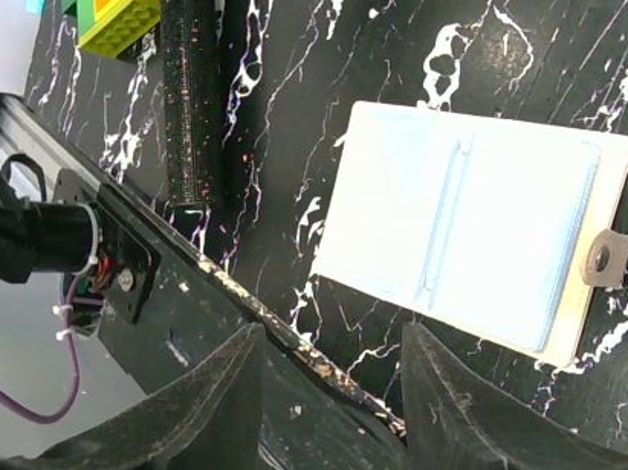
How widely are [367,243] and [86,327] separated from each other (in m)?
0.35

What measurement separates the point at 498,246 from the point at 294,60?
0.19 metres

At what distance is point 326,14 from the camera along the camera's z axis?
37.7 cm

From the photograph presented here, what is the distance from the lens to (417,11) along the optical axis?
1.079 ft

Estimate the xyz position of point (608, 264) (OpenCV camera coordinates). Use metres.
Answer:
(0.115, 0.012, 0.228)

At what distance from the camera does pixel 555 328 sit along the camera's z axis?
261 millimetres

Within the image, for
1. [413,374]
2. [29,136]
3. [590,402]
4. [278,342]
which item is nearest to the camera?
[413,374]

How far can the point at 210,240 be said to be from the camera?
44.8 cm

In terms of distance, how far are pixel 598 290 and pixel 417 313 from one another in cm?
9.4

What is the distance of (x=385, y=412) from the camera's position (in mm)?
330

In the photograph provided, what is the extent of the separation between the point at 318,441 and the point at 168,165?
8.39 inches

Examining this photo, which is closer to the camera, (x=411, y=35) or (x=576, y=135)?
(x=576, y=135)

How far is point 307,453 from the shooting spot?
1.221 feet

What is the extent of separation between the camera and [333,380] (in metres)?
0.36

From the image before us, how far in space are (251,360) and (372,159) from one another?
23.6cm

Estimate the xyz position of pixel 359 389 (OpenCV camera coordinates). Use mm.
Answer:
(27, 90, 344)

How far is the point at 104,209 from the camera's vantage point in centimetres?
54.8

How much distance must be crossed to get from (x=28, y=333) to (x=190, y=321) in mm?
308

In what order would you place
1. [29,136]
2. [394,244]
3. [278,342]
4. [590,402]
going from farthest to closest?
[29,136] → [278,342] → [394,244] → [590,402]

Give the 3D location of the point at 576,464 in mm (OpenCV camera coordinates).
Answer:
(29, 25, 63)

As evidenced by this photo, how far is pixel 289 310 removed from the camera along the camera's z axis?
38.6cm

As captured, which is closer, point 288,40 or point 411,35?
point 411,35

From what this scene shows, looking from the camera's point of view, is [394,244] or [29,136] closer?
[394,244]
